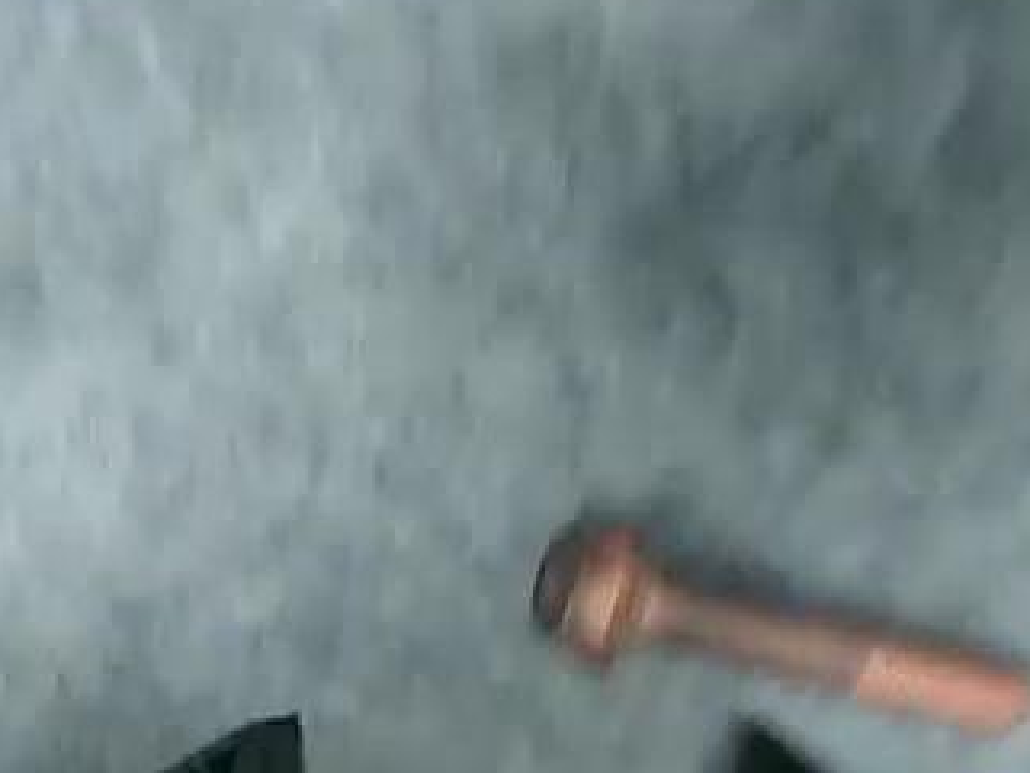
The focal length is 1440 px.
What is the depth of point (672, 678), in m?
0.208
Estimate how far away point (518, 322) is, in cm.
18.6
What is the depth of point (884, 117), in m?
0.178
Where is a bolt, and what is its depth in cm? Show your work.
Position in the image: (781, 639)
Edges: (536, 573), (1000, 733)
Span in pixels = √((1000 - 536)² + (733 - 573)²) = 491 px
True span ≈ 7.2 cm
Depth = focal length · true span / span in pixels = 1440 · 7.2 / 491 = 21.1 cm
